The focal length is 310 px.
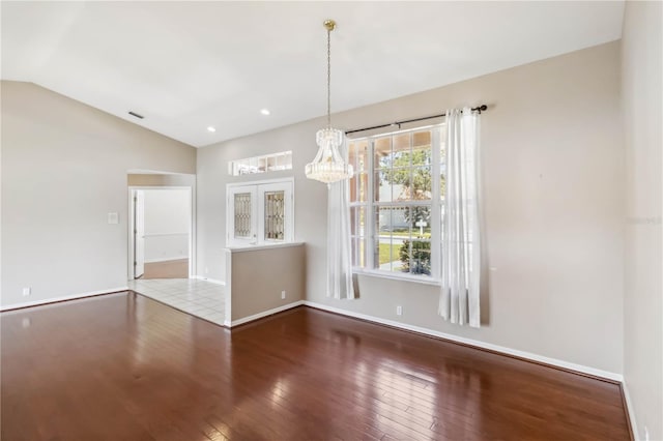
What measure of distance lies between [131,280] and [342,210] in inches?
216

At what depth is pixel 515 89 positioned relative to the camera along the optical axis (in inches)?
128

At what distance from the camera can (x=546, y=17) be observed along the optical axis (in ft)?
8.45

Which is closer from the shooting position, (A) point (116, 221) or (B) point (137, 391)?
(B) point (137, 391)

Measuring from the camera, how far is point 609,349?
279 centimetres

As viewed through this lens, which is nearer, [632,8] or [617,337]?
[632,8]

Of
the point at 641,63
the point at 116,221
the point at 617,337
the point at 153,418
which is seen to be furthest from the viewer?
the point at 116,221

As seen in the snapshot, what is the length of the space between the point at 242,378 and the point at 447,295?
232 centimetres

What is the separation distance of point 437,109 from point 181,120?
454 cm

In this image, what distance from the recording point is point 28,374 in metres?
2.87

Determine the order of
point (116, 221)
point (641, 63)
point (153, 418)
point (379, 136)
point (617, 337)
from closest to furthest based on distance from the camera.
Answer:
point (641, 63)
point (153, 418)
point (617, 337)
point (379, 136)
point (116, 221)

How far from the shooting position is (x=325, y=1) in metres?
2.69

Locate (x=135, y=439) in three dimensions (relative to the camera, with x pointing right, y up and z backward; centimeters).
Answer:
(-129, -144, -203)

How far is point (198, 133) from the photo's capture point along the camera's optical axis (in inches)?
246

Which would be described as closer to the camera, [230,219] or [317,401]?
[317,401]

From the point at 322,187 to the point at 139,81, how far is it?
10.1ft

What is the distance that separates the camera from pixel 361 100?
4.32 metres

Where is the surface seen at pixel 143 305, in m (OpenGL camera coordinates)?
(-3.11, -1.41, -5.11)

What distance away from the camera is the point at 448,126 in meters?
3.56

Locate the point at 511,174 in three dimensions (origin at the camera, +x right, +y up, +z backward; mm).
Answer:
(1907, 489, -3281)

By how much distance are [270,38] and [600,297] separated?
4.07 meters

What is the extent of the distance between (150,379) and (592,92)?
482cm

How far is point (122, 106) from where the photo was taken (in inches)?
213
